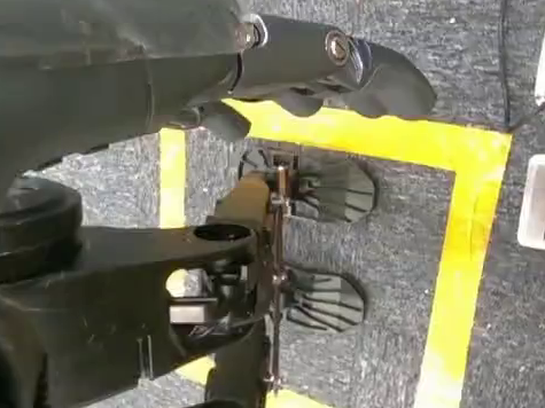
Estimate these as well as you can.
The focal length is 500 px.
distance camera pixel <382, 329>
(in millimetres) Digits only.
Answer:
842
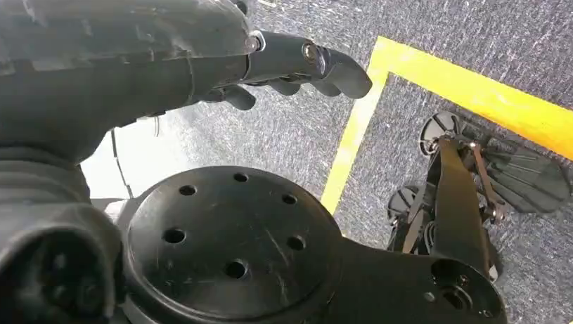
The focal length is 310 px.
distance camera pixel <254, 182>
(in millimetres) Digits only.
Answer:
181
